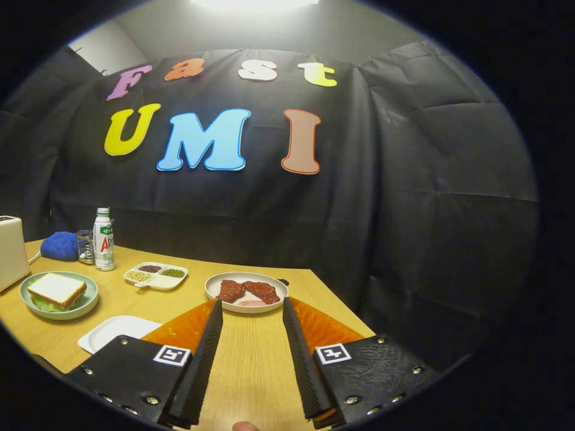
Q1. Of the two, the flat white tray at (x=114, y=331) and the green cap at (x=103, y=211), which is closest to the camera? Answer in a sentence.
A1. Of the two, the flat white tray at (x=114, y=331) and the green cap at (x=103, y=211), the one nearest the camera is the flat white tray.

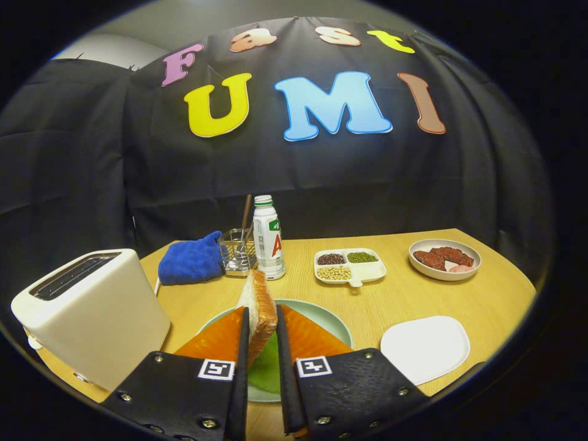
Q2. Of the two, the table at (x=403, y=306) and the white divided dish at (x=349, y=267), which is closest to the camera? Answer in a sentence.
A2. Of the two, the table at (x=403, y=306) and the white divided dish at (x=349, y=267), the one nearest the camera is the table.

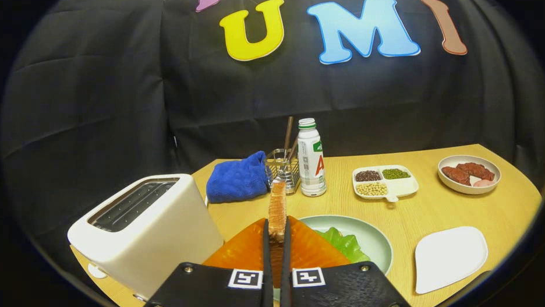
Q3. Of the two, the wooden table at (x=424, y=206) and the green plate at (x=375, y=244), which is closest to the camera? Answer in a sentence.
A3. Of the two, the wooden table at (x=424, y=206) and the green plate at (x=375, y=244), the one nearest the camera is the green plate.

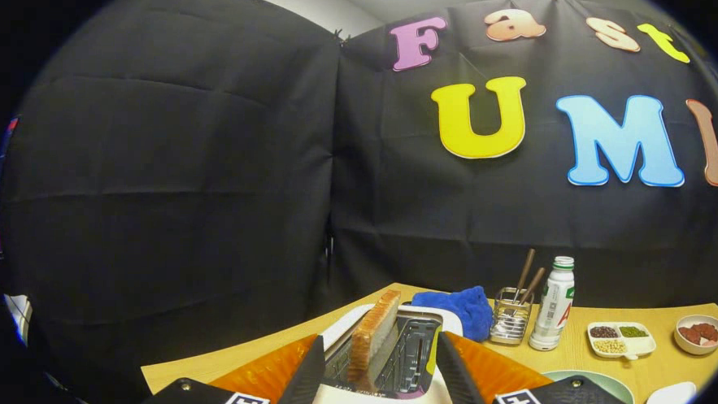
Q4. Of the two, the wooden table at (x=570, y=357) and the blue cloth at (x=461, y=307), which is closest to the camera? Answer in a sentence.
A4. Of the two, the wooden table at (x=570, y=357) and the blue cloth at (x=461, y=307), the one nearest the camera is the wooden table.

